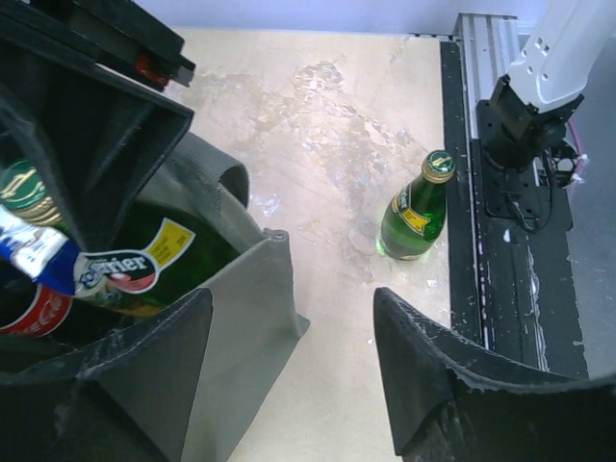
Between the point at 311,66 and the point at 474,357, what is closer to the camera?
the point at 474,357

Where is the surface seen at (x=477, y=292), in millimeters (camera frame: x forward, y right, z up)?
(477, 211, -74)

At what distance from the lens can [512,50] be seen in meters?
0.625

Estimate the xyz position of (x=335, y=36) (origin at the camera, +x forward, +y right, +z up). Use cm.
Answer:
(66.5, 4.0, 35.4)

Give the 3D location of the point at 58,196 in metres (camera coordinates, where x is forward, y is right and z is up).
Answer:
(0.142, -0.097, 0.014)

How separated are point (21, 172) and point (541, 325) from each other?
0.511 m

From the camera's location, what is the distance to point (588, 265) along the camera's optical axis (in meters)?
0.473

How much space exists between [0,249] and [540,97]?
50.1cm

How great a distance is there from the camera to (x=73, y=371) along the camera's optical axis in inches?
2.72

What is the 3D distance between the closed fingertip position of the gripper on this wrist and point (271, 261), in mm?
63

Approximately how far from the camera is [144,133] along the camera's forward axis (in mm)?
161

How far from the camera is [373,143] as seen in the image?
568 mm

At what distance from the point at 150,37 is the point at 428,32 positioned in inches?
27.28

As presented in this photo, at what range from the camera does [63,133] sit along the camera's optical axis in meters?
0.130

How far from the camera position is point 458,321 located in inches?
18.36

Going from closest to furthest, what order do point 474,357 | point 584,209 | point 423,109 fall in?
1. point 474,357
2. point 584,209
3. point 423,109

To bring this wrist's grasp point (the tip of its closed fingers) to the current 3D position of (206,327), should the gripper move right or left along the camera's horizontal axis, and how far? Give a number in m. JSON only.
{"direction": "left", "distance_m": 0.031}

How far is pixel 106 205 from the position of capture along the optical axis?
164 millimetres

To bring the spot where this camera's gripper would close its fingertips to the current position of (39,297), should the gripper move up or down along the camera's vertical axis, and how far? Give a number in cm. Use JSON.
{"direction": "down", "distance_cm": 3.0}

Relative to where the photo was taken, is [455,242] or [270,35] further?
[270,35]

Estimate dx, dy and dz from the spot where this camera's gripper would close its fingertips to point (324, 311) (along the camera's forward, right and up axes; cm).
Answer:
(32.3, 2.3, -7.2)

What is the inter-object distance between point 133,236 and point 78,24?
10.9 centimetres

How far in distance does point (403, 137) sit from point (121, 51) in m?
0.493

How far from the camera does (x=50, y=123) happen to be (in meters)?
0.123

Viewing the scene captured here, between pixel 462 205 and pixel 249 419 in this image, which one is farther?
pixel 462 205

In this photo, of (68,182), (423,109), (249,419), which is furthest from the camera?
(423,109)

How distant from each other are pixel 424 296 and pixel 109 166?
407 mm
